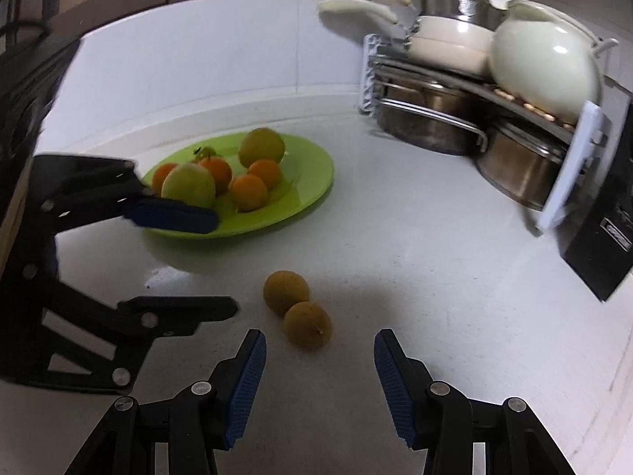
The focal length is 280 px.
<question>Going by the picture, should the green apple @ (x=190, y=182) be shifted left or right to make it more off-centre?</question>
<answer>left</answer>
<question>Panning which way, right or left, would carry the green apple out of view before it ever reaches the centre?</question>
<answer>right</answer>
